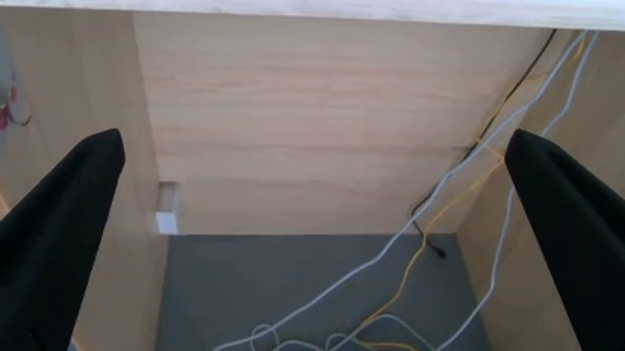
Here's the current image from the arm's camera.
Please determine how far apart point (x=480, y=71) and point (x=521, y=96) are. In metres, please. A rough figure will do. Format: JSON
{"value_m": 0.10}

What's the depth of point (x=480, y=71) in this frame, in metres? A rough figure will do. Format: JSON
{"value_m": 0.91}

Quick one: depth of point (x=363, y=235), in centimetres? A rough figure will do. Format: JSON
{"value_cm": 126}

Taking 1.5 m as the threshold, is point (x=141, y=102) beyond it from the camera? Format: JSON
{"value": false}

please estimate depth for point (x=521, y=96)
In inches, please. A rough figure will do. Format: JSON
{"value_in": 37}

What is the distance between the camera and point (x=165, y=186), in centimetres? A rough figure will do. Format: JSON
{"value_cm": 104}

